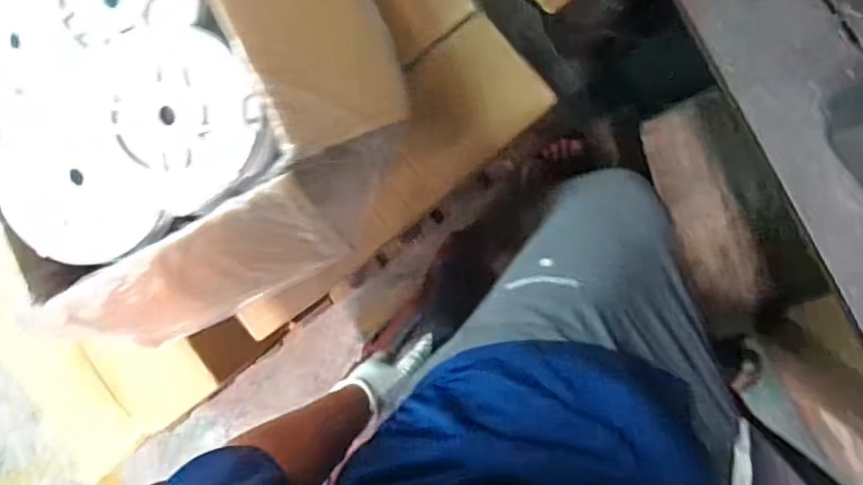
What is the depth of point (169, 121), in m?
0.44
